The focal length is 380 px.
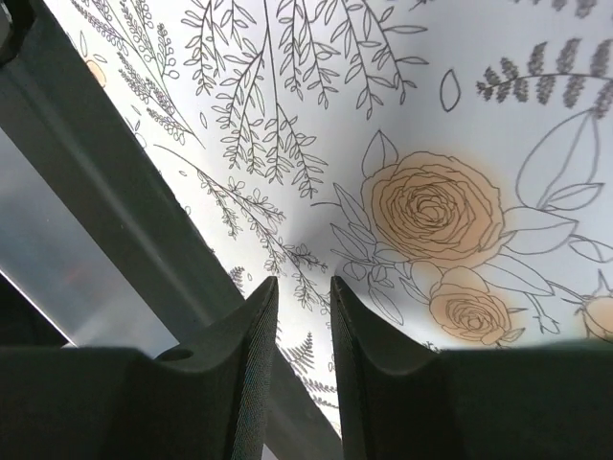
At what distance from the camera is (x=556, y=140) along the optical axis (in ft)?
0.265

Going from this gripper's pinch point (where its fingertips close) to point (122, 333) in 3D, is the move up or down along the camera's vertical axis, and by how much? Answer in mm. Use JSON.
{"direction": "down", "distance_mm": 84}

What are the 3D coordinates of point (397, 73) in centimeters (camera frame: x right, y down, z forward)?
(2.2, -3.8, 8.9)

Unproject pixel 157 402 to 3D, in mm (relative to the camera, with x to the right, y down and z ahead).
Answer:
(-16, 18, 41)

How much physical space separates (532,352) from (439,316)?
10.4 centimetres

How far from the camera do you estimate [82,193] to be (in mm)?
224

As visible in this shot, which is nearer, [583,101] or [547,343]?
[583,101]

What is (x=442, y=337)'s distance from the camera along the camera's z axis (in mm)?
139

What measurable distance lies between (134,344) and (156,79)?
332 millimetres

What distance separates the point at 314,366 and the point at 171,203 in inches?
4.52

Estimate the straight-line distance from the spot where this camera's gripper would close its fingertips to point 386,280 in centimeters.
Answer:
3.3

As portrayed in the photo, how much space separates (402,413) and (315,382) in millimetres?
183

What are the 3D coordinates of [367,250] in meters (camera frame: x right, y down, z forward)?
(0.021, 0.006, 0.131)

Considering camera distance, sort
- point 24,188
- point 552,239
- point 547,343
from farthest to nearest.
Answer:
1. point 24,188
2. point 547,343
3. point 552,239

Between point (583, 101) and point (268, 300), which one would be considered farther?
point (268, 300)

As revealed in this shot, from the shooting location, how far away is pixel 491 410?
0.100 feet

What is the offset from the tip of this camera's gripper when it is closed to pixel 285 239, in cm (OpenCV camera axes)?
(-0.7, -1.7, 0.1)

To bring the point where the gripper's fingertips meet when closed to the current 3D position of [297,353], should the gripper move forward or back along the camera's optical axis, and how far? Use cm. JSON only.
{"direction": "forward", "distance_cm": 5.9}

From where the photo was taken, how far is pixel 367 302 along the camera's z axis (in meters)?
0.149

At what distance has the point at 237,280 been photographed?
192 millimetres

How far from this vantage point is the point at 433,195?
0.344 ft

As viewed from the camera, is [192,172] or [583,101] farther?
[192,172]

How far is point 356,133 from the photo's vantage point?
10.5cm

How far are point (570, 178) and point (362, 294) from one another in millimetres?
82

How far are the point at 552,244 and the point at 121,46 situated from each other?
15.0cm

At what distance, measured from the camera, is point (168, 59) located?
0.407ft

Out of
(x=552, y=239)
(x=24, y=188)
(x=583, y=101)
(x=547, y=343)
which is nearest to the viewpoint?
(x=583, y=101)
